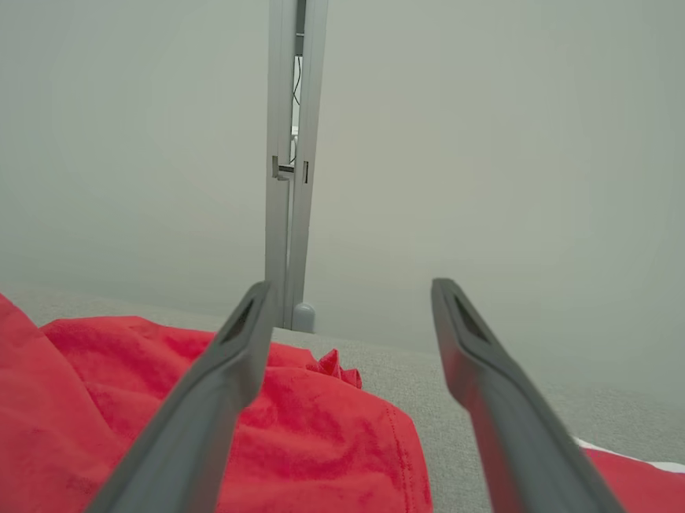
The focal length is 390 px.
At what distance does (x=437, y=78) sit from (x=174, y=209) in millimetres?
490

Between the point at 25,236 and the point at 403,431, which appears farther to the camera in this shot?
the point at 25,236

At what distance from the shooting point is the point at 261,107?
1.977 ft

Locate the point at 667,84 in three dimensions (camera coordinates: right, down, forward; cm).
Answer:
(43.5, -23.1, 50.8)

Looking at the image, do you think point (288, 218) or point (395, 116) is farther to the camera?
point (288, 218)

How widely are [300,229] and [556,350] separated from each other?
19.55 inches

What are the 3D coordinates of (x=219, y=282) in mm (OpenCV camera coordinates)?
(-236, 50, 735)

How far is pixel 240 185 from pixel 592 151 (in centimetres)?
54.3

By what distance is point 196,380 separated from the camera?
2.99 inches

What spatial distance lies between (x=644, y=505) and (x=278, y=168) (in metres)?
0.583

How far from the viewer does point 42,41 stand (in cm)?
61.4

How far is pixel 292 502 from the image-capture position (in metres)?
0.221

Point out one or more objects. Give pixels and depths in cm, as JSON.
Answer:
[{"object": "garment", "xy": [309, 449], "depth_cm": 25.6}]

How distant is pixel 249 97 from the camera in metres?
0.600

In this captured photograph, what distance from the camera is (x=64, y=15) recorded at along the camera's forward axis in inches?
23.37

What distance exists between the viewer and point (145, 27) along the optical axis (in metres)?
0.583

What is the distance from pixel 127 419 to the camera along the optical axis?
262 mm

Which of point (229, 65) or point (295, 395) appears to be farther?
point (229, 65)
